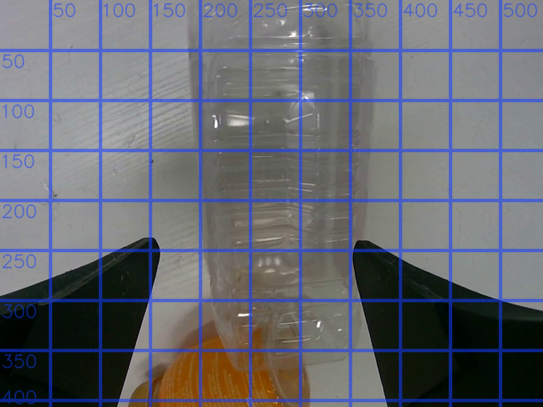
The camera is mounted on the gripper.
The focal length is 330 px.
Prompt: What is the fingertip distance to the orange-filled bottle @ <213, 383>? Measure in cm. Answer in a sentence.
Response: From the fingertips, the distance to the orange-filled bottle @ <213, 383> comes to 9.4 centimeters.

